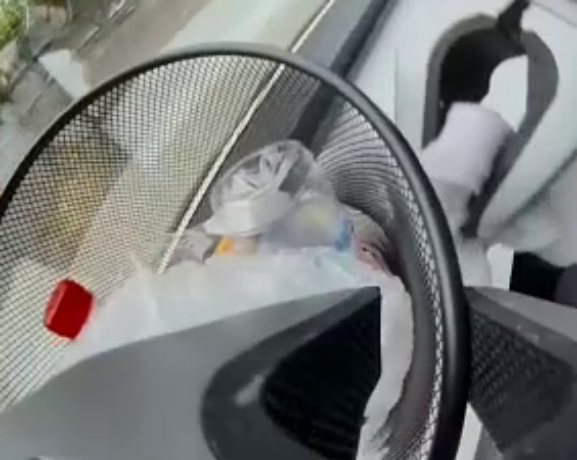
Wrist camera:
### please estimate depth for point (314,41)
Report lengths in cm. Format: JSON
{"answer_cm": 41}

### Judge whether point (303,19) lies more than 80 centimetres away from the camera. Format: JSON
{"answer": false}

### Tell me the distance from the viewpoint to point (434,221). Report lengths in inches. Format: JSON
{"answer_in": 4}

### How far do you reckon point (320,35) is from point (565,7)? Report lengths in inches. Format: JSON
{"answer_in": 16}

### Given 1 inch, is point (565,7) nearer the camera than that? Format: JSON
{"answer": false}

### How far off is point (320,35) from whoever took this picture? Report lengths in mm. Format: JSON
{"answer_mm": 406}

